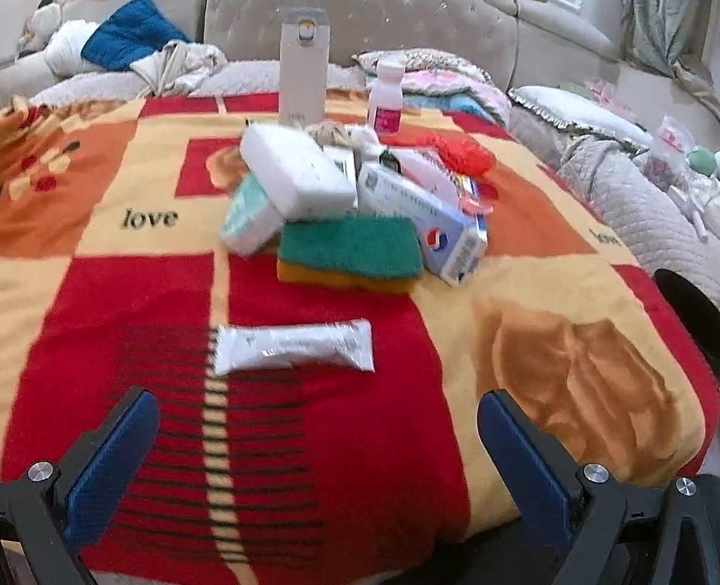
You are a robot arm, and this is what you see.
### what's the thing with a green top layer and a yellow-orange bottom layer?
it's a kitchen scrubbing sponge.

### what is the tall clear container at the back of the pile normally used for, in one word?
drinking

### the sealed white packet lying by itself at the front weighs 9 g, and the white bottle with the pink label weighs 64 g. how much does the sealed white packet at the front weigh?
9 g

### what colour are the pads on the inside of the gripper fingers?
dark blue

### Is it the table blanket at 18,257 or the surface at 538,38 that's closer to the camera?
the table blanket at 18,257

